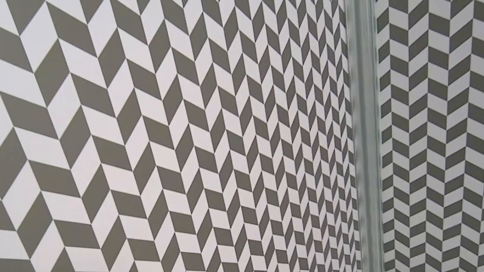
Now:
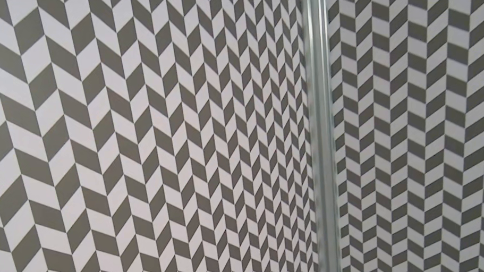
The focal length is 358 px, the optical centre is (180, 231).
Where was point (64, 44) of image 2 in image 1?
out of view
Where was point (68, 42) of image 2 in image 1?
out of view
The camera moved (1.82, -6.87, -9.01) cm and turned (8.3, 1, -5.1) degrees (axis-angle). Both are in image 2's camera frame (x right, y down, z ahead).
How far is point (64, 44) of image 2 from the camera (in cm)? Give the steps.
Same point in image 1: out of view, so can't triangulate
Depth by eye ≈ 31.2 cm
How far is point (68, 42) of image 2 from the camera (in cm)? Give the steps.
Same point in image 1: out of view, so can't triangulate
Depth by eye ≈ 31.5 cm
